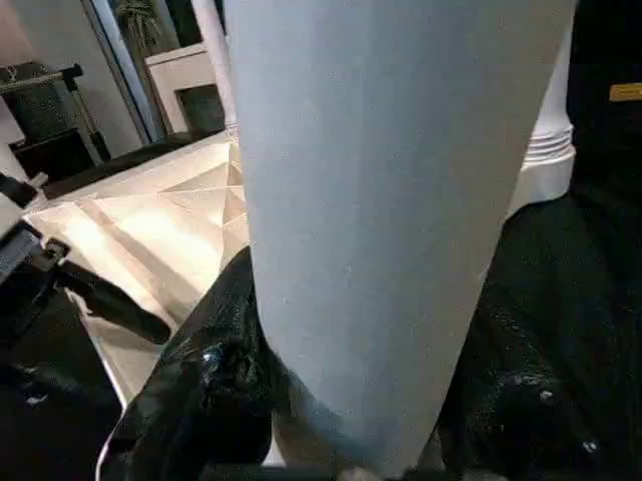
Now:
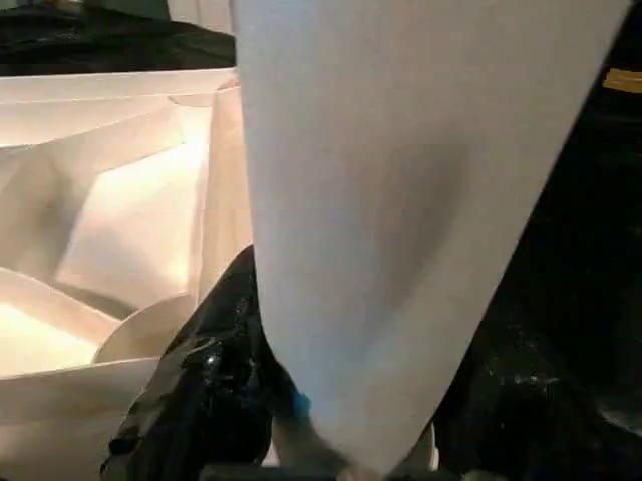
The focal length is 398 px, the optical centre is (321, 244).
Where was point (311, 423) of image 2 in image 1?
moved
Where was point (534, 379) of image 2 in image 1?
on the gripper
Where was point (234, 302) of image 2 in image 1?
on the gripper
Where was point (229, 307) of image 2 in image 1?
on the gripper
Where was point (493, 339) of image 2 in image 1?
on the gripper
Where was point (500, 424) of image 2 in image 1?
on the gripper
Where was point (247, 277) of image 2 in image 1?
on the gripper
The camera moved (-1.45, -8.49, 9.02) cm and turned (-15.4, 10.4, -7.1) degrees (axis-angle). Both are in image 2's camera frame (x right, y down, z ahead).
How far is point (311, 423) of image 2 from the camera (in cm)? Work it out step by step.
Same point in image 1: it moved, so can't triangulate
Estimated depth ~ 7.9 cm
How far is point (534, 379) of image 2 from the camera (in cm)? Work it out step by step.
Same point in image 1: it moves with the camera, so can't triangulate
Estimated depth ~ 6.1 cm
